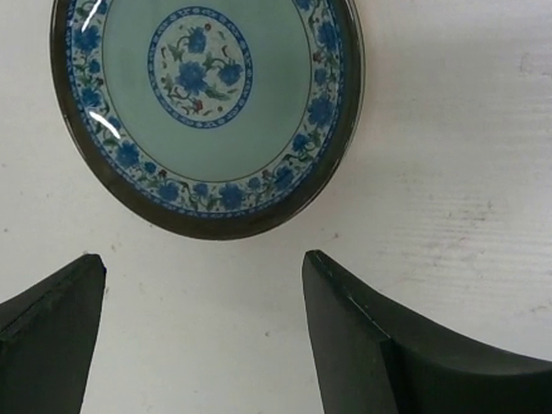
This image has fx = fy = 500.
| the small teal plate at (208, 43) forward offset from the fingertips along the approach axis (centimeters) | 10.8 |
